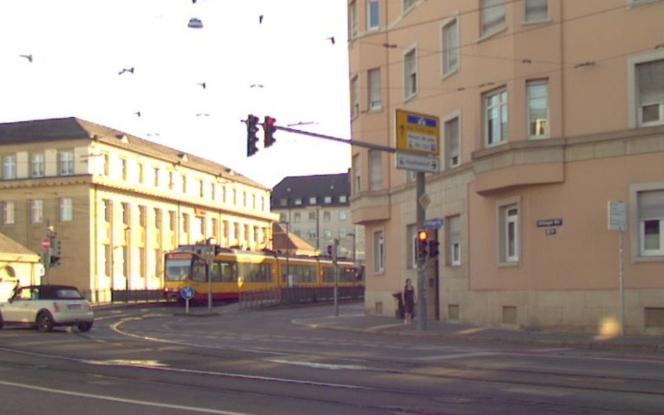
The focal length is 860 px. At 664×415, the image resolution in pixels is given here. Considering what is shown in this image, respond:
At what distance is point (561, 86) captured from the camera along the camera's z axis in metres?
25.1

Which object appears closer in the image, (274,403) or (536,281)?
(274,403)

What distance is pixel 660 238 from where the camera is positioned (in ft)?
88.9

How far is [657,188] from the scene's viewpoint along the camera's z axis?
914 inches

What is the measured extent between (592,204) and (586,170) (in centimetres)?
94

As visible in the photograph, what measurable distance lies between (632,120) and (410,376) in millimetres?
13169

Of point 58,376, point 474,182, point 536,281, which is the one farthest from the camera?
point 474,182

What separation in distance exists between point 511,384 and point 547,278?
12.9 metres

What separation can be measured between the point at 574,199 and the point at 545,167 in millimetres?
1203

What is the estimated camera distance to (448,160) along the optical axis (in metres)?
26.7

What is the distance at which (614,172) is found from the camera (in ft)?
78.6

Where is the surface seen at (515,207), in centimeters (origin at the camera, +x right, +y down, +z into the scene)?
(551, 3, 2626)

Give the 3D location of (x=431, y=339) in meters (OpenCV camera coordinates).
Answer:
(2.90, 3.78, 25.15)

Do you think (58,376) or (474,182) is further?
(474,182)

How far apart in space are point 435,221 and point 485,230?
385cm

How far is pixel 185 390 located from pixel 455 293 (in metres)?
19.5

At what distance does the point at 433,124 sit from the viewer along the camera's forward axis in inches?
1062

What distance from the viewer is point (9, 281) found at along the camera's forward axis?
197 feet

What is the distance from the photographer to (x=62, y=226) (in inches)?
2765

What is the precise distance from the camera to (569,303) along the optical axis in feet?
80.2

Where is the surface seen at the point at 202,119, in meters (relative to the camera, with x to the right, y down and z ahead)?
(-3.45, -2.26, 22.95)

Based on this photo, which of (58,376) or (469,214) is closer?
(58,376)

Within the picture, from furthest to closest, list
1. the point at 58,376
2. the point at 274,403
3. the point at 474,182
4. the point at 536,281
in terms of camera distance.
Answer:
the point at 474,182, the point at 536,281, the point at 58,376, the point at 274,403
